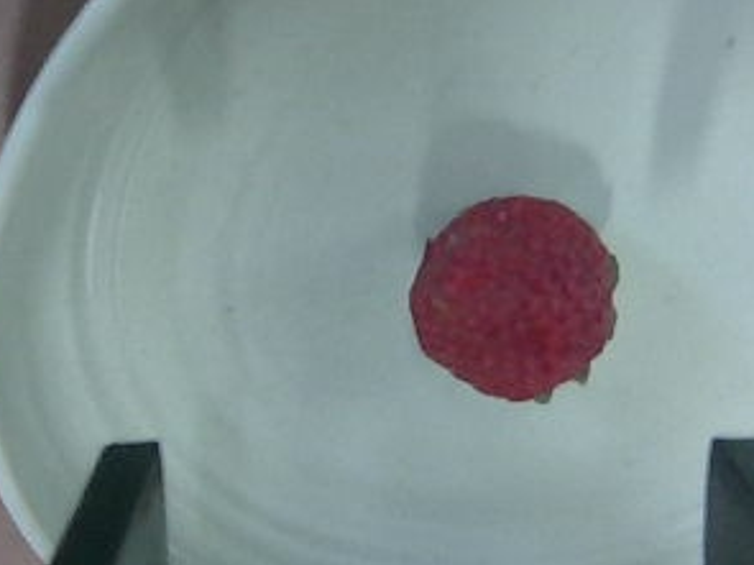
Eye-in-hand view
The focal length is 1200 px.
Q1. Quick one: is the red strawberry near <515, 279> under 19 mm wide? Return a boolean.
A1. false

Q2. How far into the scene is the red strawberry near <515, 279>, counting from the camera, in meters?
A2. 0.189 m

